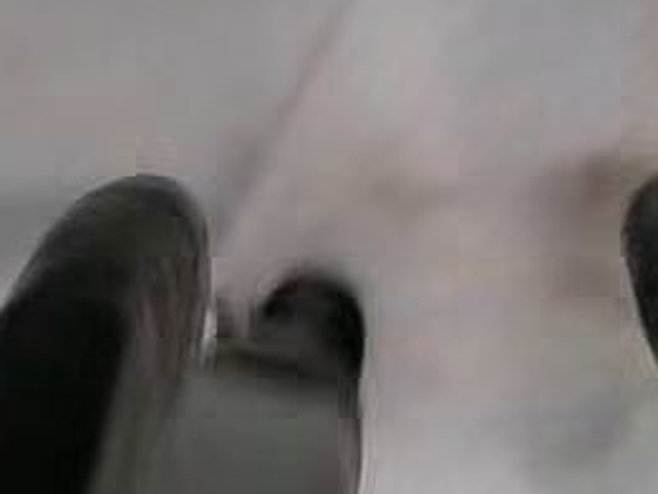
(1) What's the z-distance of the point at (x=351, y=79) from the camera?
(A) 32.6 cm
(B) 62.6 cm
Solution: (B) 62.6 cm
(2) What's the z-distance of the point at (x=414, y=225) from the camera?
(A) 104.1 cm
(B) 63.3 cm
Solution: (B) 63.3 cm
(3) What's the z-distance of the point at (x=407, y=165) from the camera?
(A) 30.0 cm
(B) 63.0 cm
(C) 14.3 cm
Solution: (B) 63.0 cm
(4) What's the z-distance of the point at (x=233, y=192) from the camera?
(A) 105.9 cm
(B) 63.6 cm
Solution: (B) 63.6 cm
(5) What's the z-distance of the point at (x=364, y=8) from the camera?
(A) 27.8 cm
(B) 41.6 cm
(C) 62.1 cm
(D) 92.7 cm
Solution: (C) 62.1 cm
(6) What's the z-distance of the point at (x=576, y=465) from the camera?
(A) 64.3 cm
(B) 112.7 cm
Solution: (A) 64.3 cm
